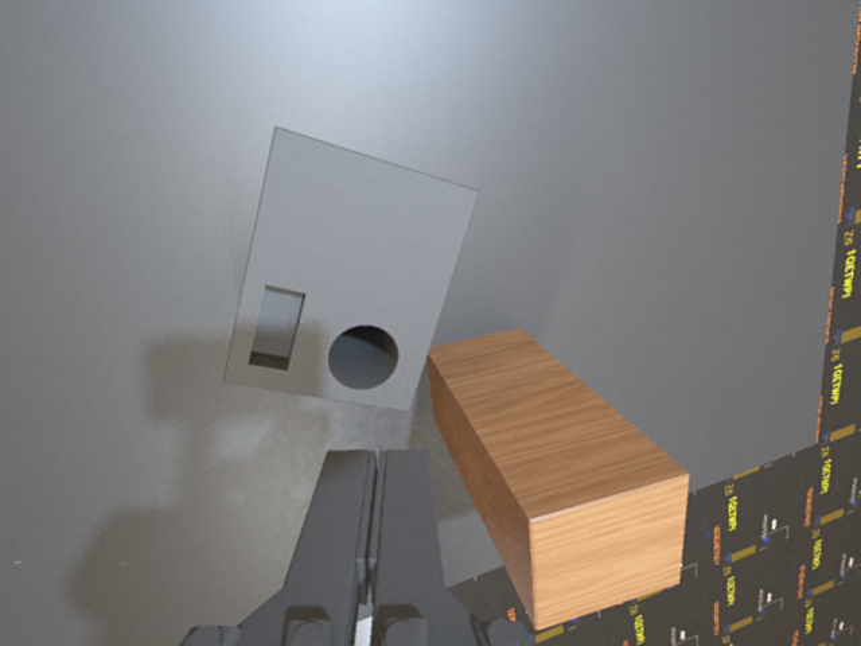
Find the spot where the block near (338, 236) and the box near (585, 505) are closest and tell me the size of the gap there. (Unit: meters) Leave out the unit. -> 0.024
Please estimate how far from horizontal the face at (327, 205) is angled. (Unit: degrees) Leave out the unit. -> 0
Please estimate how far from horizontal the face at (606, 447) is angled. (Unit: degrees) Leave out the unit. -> 90
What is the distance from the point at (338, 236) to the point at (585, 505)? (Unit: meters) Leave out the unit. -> 0.120
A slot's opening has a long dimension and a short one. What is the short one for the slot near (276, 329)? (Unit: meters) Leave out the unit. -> 0.014
